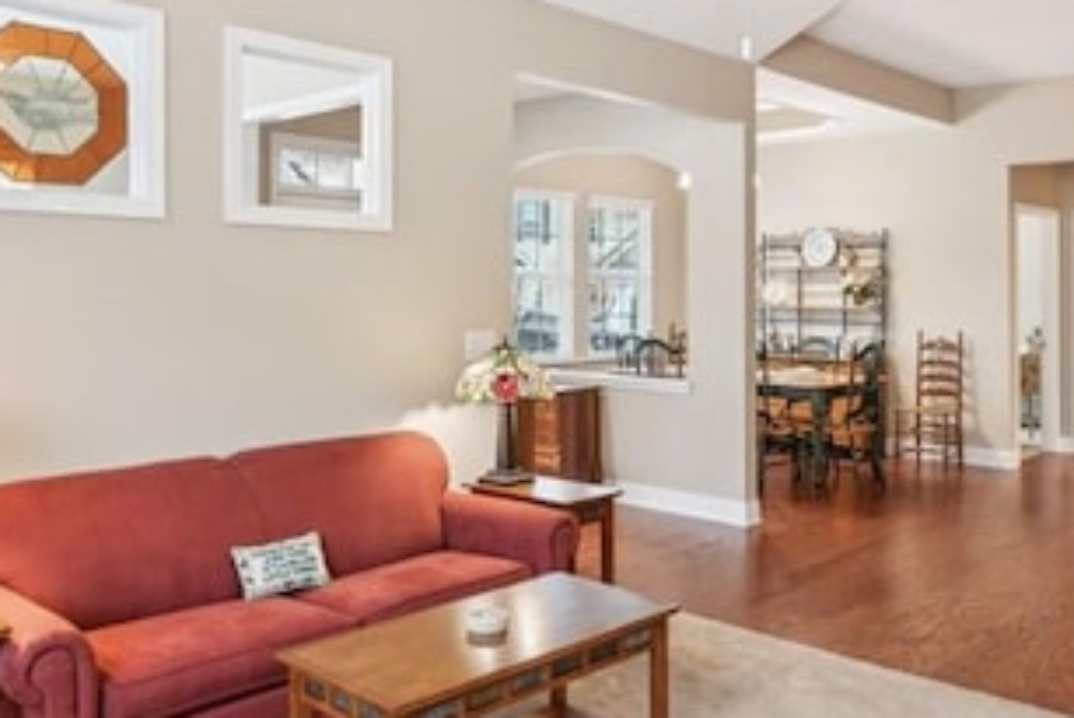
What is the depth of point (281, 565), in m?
3.451
